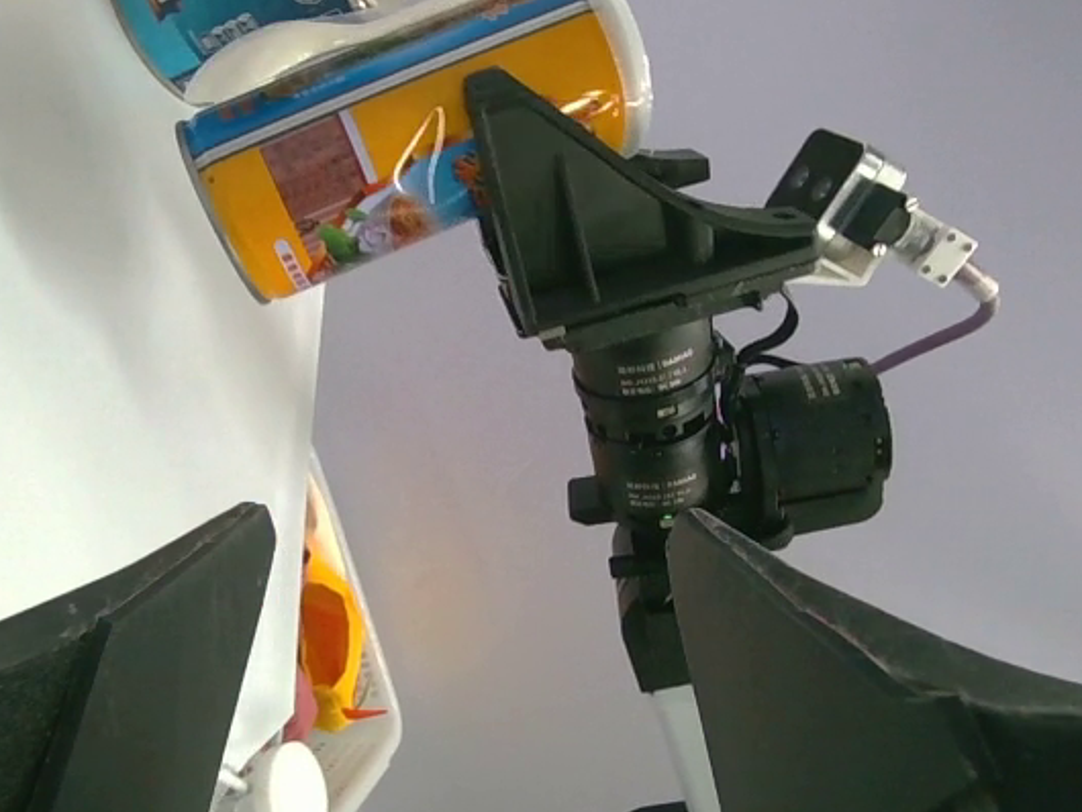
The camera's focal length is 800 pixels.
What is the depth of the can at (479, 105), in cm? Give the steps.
Physical span ≈ 14.4 cm
Opposite edges: (210, 218), (640, 38)
Span in the image = √((640 − 210)² + (218 − 38)²) = 466 px
Depth = focal length × physical span / span in the image = 800 × 14.4 / 466 = 24.7 cm
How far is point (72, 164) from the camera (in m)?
0.295
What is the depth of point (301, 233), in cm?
24.7
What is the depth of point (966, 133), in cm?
73.3
